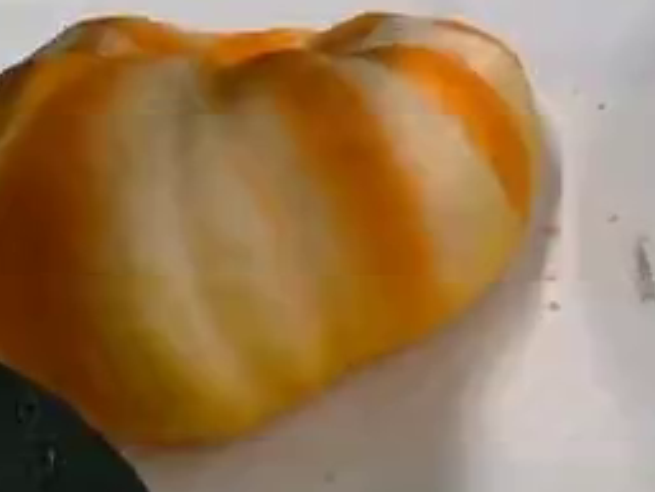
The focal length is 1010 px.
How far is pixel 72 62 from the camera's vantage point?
0.494 feet

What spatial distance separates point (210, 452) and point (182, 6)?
13.7 cm

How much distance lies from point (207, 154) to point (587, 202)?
0.07 metres

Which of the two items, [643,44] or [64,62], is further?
[643,44]

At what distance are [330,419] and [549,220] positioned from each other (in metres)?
0.05

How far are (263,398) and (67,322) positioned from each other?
31 mm

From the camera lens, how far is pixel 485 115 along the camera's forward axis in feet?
0.54

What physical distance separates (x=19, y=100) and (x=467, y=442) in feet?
0.27

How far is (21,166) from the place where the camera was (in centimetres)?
13.7

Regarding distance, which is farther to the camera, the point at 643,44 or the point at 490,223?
the point at 643,44

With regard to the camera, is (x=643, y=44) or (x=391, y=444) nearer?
(x=391, y=444)

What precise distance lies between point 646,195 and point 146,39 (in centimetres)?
8.9

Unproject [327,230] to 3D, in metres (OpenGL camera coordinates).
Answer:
(0.000, 0.002, -0.146)

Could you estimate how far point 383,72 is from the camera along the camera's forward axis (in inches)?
6.20

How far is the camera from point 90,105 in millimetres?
140

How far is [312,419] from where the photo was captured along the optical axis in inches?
6.29

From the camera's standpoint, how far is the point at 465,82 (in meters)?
0.16

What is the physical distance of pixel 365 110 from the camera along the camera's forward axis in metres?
0.15

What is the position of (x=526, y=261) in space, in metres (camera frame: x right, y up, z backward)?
(0.032, -0.002, -0.175)

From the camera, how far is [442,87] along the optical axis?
0.16 meters

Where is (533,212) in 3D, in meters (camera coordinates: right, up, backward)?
(0.035, 0.006, -0.182)
